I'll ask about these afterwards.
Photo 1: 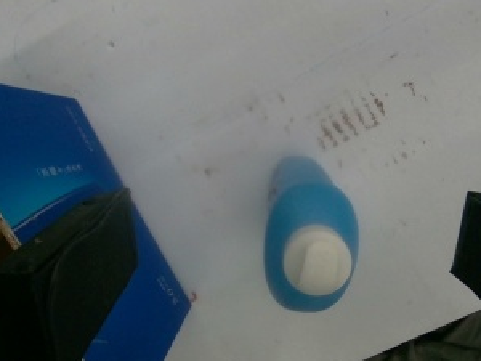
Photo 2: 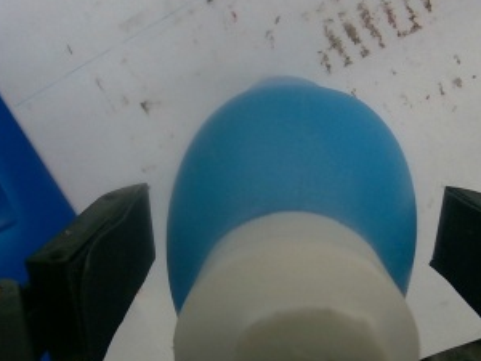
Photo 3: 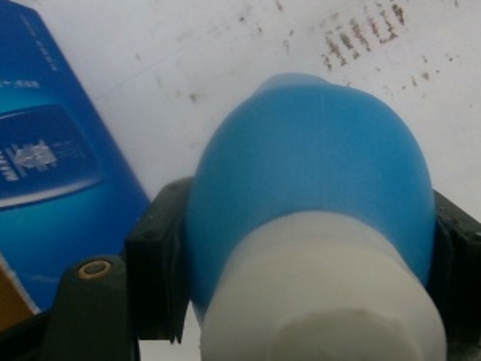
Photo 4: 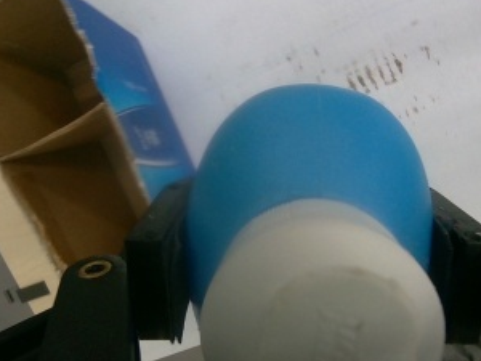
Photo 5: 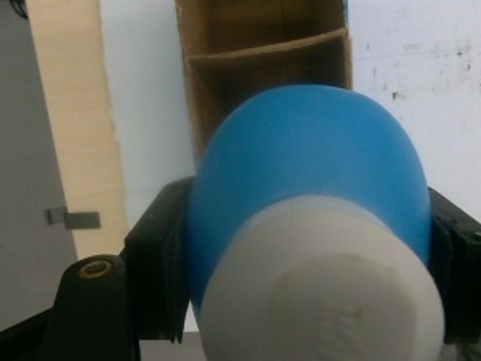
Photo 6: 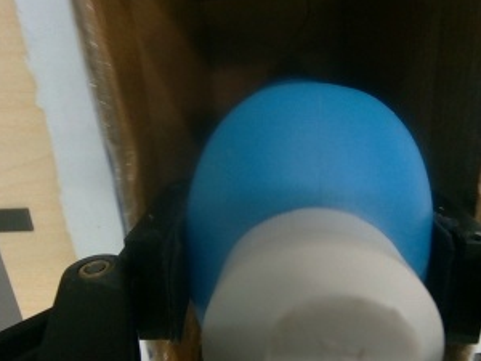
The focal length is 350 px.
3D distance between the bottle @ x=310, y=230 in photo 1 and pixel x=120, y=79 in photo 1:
26.5 centimeters
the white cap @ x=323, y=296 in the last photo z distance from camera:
5.2 centimeters
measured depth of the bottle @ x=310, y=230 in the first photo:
16.6 centimeters
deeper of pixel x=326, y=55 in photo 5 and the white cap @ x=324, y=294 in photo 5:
Pixel x=326, y=55 in photo 5
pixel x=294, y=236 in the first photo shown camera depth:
16.8 centimeters
